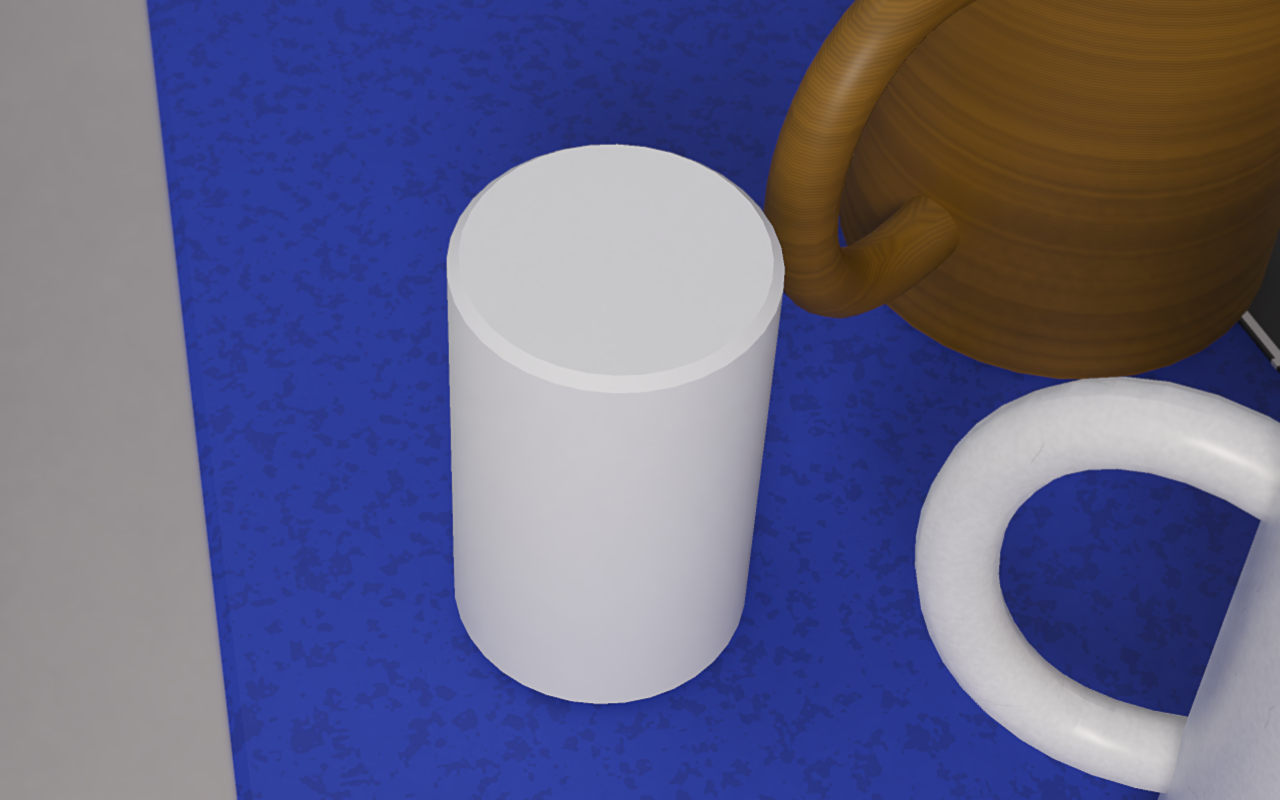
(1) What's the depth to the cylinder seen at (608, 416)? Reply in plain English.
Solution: In camera coordinates, the cylinder seen at (608, 416) has a depth of 30.4 centimeters.
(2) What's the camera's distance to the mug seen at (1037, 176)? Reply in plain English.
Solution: The scene depth at the mug seen at (1037, 176) is 36.1 centimeters.
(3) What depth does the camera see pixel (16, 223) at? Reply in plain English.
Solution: The z-distance from the camera to pixel (16, 223) is 129.2 centimeters.
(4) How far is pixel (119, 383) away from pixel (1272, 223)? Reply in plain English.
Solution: Measured point to point, pixel (119, 383) and pixel (1272, 223) are 90.9 centimeters apart.
